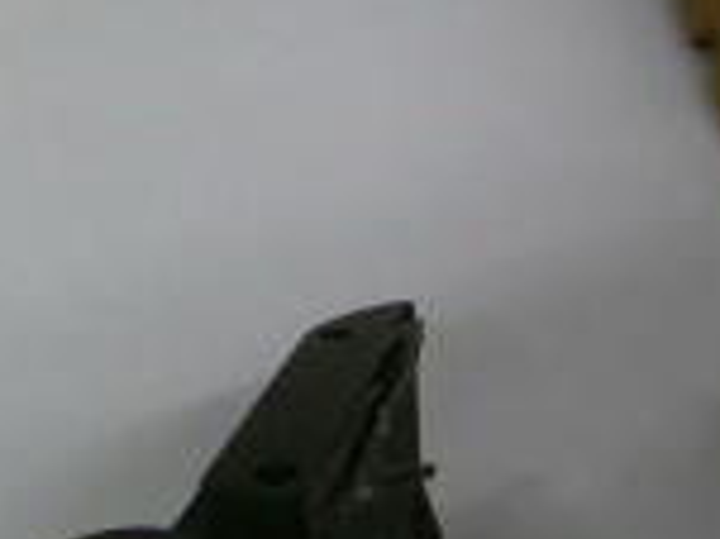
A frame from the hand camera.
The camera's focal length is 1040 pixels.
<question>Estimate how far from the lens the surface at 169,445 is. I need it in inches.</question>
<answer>5.2 in.</answer>
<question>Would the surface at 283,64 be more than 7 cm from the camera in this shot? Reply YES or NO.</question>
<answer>YES.</answer>
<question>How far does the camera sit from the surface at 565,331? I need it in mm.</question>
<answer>139 mm.</answer>
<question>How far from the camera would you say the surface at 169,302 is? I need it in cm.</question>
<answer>14.4 cm.</answer>
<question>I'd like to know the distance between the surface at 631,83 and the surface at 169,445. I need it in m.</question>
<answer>0.089 m.</answer>
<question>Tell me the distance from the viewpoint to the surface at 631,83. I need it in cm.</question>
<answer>16.2 cm.</answer>
